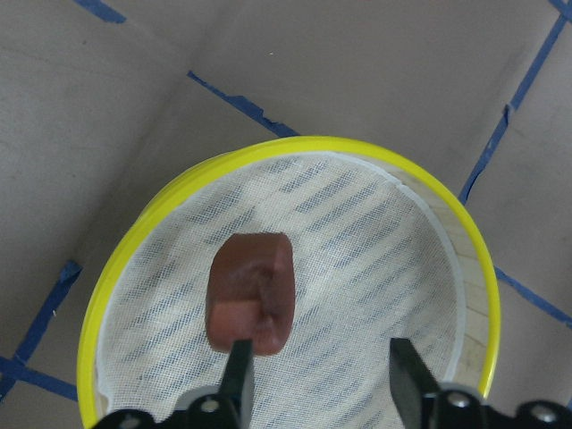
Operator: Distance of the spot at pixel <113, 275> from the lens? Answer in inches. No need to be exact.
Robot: 7 inches
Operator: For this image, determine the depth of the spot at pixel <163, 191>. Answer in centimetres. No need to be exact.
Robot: 29 centimetres
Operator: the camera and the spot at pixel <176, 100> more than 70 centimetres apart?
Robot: no
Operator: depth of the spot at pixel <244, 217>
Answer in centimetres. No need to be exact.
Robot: 23 centimetres
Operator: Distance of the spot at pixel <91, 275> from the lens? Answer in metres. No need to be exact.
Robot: 0.29 metres
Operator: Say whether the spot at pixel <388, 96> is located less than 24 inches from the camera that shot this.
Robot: yes
